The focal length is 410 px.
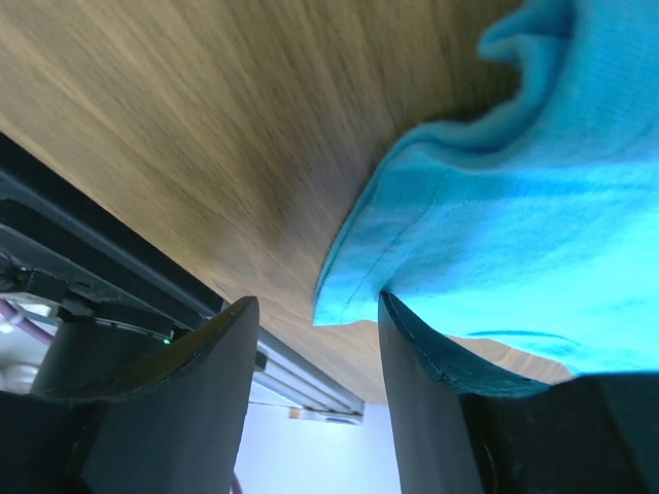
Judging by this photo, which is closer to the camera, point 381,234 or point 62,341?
point 381,234

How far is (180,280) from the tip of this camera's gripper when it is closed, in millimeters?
70

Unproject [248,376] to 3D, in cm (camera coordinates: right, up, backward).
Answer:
(-2.5, -3.9, -12.5)

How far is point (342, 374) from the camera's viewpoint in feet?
1.047

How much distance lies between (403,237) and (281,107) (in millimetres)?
50

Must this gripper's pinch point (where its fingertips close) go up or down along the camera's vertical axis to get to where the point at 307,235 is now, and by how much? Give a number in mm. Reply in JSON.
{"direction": "up", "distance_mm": 24}

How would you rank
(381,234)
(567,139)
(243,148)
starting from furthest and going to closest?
1. (381,234)
2. (243,148)
3. (567,139)

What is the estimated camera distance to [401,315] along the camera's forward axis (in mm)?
117

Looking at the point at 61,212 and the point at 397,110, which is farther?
the point at 61,212

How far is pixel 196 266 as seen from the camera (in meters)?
0.159

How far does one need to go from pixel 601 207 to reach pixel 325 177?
0.197 feet

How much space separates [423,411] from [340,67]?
0.199 ft

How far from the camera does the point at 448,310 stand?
148 millimetres

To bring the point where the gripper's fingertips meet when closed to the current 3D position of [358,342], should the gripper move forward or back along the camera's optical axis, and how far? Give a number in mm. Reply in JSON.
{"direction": "forward", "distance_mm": 77}

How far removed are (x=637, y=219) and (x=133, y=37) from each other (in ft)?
0.344

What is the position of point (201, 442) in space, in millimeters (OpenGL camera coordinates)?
(-26, -39, -81)

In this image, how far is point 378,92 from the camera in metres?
0.070

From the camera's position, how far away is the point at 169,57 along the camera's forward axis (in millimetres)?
69

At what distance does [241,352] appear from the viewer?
114 mm

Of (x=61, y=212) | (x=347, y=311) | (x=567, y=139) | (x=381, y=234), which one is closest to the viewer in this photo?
(x=567, y=139)

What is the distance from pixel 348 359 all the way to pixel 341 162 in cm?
20.4

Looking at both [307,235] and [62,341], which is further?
[62,341]

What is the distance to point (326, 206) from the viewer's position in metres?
0.107

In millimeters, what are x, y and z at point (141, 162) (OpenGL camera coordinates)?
(-47, 22, -100)

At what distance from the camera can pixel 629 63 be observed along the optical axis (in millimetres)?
56

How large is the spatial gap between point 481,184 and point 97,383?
85 millimetres

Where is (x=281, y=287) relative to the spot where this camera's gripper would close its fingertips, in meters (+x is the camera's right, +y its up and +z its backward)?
(-0.015, 0.004, -0.019)
